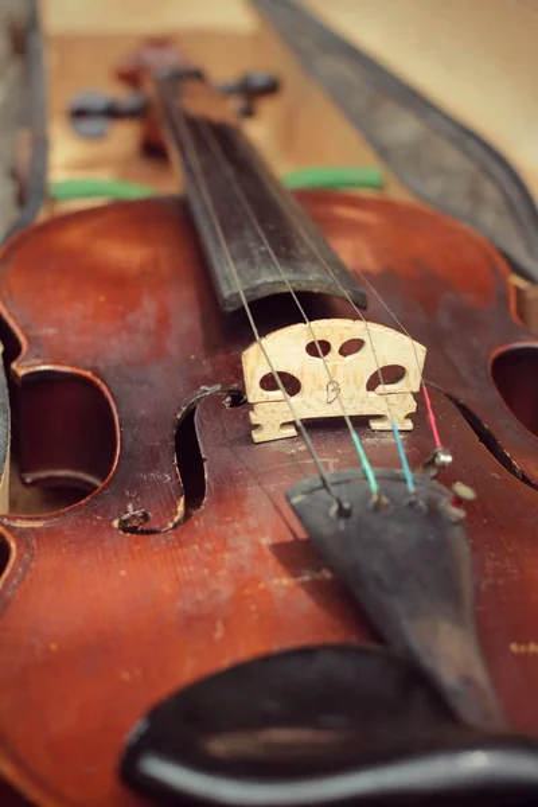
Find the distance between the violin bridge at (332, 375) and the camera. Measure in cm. 34.6 cm or so.
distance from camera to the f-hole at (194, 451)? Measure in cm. Roughly 36.8 cm.
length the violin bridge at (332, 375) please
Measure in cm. 4.9 cm end to end.
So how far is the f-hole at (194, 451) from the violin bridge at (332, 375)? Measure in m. Straight line: 0.049 m.
